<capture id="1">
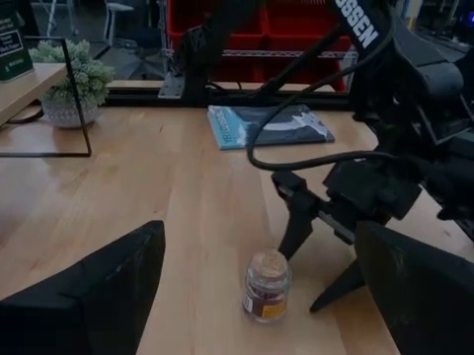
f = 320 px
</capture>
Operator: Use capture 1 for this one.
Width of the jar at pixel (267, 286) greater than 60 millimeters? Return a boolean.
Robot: false
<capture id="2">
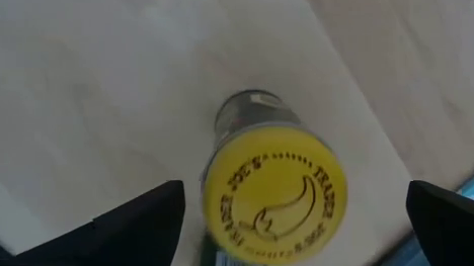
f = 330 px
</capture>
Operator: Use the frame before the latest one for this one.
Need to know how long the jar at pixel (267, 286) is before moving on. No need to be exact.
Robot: around 63 millimeters
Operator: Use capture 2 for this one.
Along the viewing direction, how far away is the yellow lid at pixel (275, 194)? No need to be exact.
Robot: around 104 millimeters
